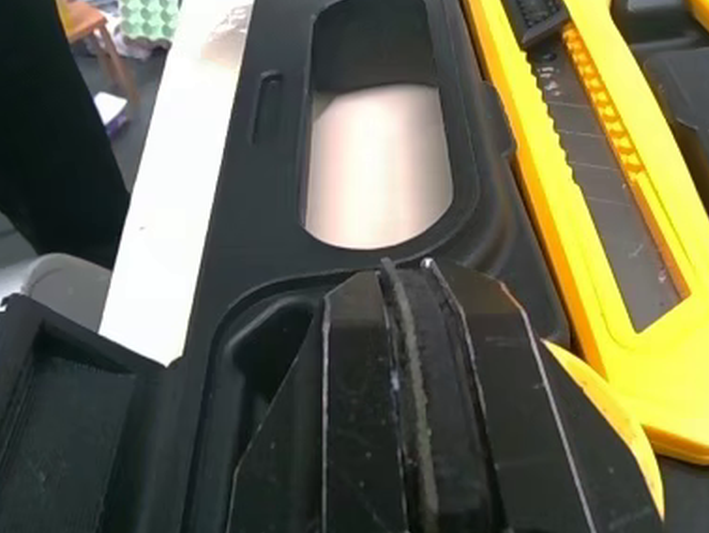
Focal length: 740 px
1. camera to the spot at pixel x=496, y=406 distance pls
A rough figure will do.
7 cm
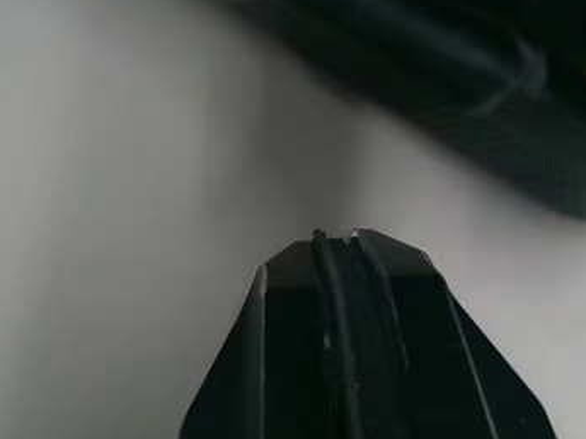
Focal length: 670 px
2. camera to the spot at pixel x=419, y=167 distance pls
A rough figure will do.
10 cm
